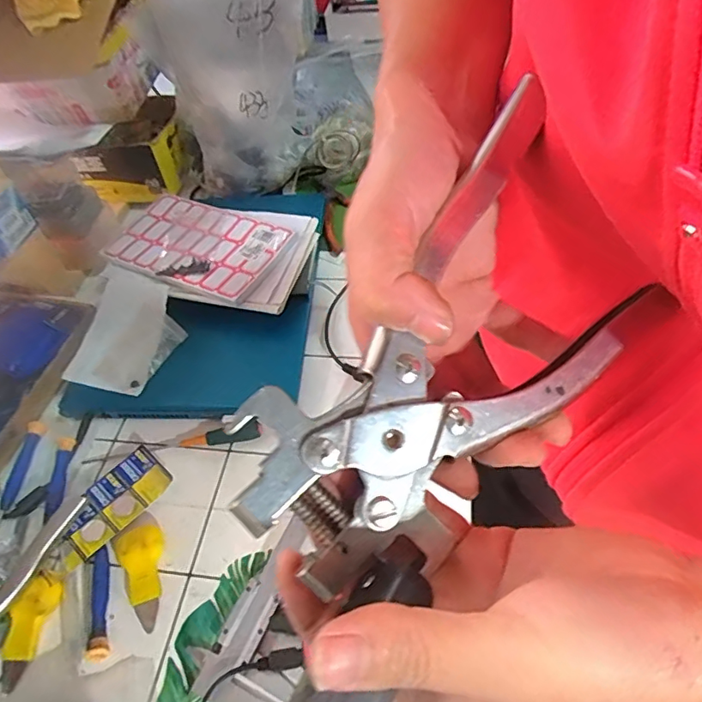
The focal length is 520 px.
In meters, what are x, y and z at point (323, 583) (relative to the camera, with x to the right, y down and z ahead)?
(-0.009, 0.073, 0.163)

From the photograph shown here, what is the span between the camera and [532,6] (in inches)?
5.73

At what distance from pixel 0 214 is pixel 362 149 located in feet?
1.42

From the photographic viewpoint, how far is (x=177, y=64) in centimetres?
63.9

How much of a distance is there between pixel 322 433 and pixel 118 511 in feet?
1.18

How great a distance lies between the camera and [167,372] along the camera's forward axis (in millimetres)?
516

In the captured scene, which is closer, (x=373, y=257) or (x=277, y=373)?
(x=373, y=257)

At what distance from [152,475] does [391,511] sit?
357 mm

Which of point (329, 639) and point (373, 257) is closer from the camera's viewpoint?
point (329, 639)

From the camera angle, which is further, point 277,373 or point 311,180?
point 311,180

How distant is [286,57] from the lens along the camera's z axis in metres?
0.63

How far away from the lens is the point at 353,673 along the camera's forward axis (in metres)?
0.12

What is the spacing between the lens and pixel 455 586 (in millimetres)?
171

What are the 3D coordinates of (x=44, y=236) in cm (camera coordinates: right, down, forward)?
(-34.8, -13.0, 59.0)

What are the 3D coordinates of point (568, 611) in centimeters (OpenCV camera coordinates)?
(5.5, 6.5, 13.1)

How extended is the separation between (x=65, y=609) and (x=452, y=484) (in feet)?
1.20

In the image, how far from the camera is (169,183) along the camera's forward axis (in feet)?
2.30

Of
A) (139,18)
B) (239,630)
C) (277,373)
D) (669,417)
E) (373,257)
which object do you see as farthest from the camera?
(139,18)

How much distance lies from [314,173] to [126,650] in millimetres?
602

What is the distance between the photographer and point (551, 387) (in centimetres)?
18.6

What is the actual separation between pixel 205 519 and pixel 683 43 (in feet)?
1.44

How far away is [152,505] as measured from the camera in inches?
17.67

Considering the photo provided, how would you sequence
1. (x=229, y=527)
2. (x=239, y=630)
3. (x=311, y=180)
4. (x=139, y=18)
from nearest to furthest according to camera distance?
(x=239, y=630) → (x=229, y=527) → (x=139, y=18) → (x=311, y=180)
